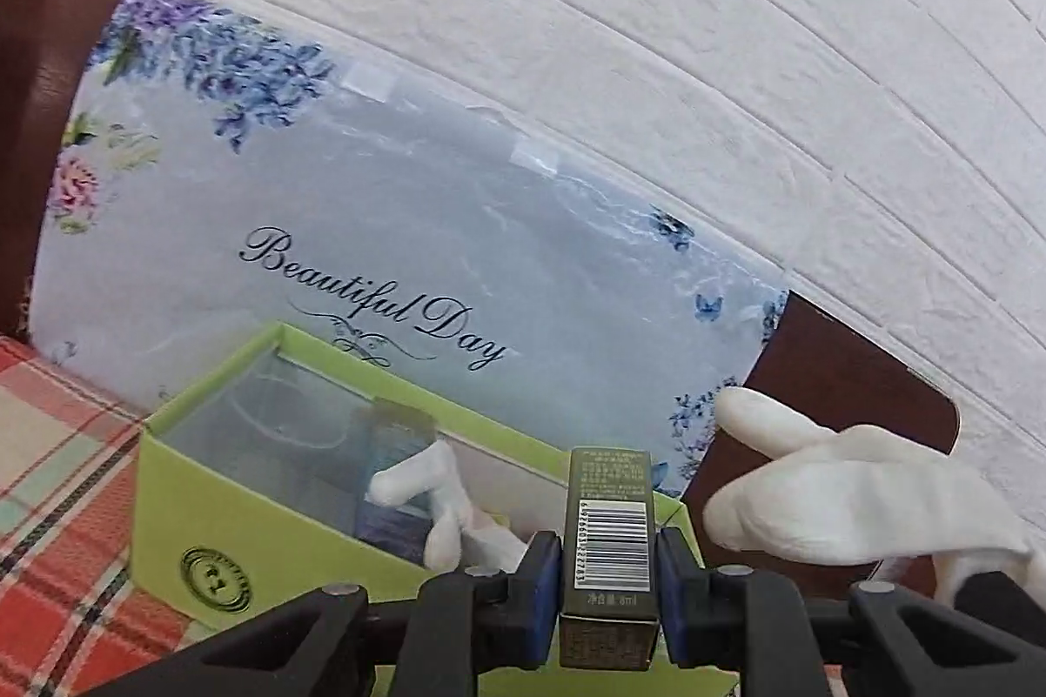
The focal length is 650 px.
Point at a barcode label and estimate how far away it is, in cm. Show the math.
Position in the image: (610, 541)
Edges: (576, 544), (650, 547)
Span in the image = sqrt((650 - 576)**2 + (547 - 544)**2) = 74 px
Actual span ~ 1.6 cm
Depth = focal length * actual span / span in the image = 650 * 1.6 / 74 = 14.1 cm
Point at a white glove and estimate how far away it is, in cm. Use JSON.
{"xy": [867, 494], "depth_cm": 14.5}
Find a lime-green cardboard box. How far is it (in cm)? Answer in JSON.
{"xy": [224, 552], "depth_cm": 22.4}
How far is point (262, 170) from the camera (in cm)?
32.1
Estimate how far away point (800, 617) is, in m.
0.09
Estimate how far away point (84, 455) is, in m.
0.27
